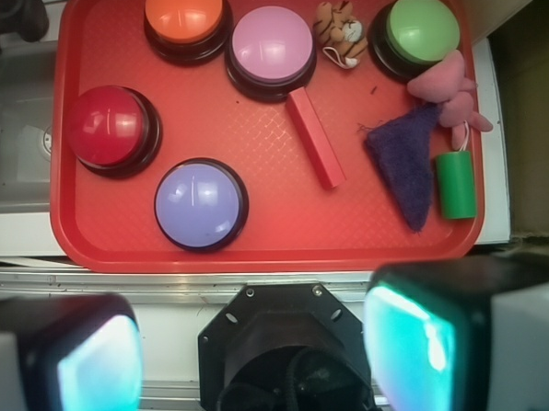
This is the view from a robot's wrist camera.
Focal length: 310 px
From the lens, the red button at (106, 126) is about 25 centimetres away.
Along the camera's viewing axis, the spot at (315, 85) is 29 centimetres out.
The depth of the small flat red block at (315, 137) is 26 centimetres.
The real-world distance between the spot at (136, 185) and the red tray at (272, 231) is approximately 14 centimetres.
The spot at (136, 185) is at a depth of 28 centimetres.
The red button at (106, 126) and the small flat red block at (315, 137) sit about 18 centimetres from each other.
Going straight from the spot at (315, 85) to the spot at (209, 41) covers 11 centimetres.
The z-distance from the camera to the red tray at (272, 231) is 29 centimetres.
